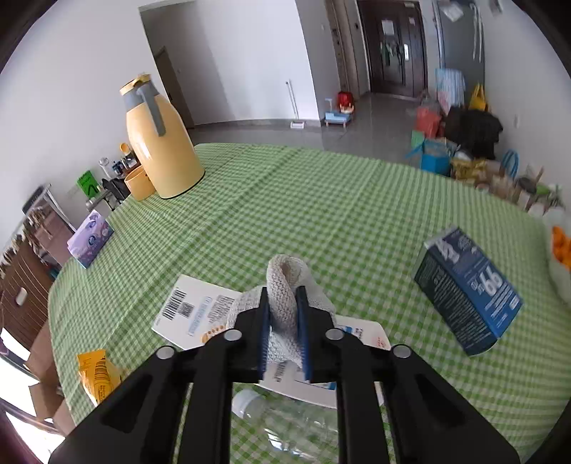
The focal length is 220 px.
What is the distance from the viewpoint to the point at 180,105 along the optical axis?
133.68 inches

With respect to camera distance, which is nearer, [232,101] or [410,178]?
[410,178]

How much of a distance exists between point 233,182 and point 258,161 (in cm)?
9.6

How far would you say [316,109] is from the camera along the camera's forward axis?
7.810 ft

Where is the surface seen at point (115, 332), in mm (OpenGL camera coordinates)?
(-279, -160, -258)

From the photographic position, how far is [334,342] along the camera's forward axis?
0.073 metres

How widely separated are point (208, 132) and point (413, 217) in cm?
386.8

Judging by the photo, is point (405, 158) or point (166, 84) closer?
point (405, 158)

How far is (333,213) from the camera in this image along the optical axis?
335mm

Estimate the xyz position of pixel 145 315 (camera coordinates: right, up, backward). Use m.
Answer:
(-0.211, -0.123, -0.274)

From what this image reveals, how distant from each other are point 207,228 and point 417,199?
0.369 metres

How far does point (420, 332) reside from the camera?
187 millimetres

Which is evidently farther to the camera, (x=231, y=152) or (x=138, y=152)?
(x=231, y=152)

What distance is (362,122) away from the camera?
240.5 centimetres

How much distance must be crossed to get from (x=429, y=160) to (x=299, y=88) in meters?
1.883

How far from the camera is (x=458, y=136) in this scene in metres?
1.067

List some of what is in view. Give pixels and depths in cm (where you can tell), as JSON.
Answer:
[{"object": "white knitted cloth", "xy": [285, 285], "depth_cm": 11.0}, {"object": "white printed packet", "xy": [192, 310], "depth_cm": 18.6}, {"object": "yellow wrapper", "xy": [97, 374]}, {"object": "blue carton", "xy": [467, 289], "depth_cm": 14.8}, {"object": "clear plastic bottle", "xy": [285, 421]}]

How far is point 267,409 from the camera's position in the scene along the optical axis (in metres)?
0.169
